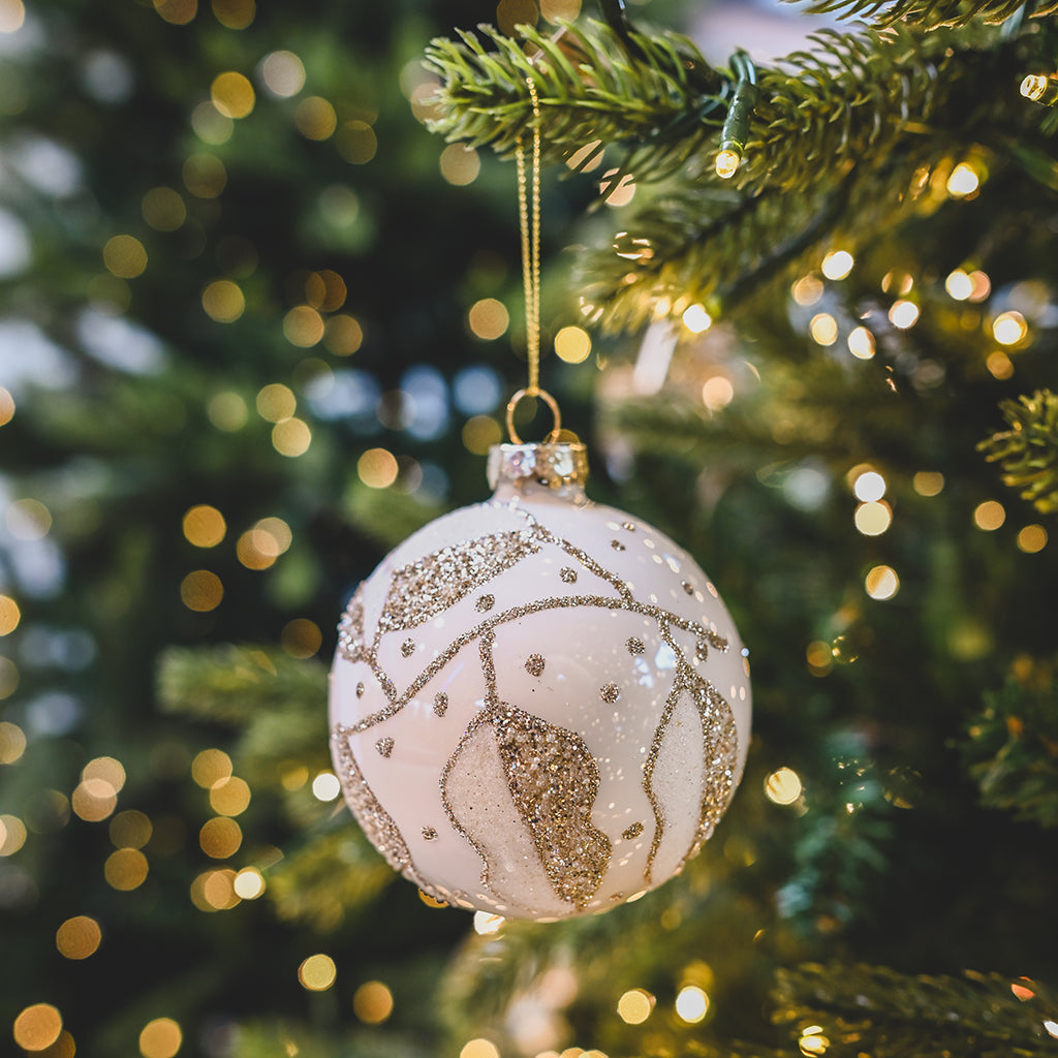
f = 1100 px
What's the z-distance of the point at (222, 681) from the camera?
29.4 centimetres

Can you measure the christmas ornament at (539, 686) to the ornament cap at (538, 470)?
5.0 centimetres

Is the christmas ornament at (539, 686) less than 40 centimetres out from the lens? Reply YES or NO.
YES

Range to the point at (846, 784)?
23.8 centimetres

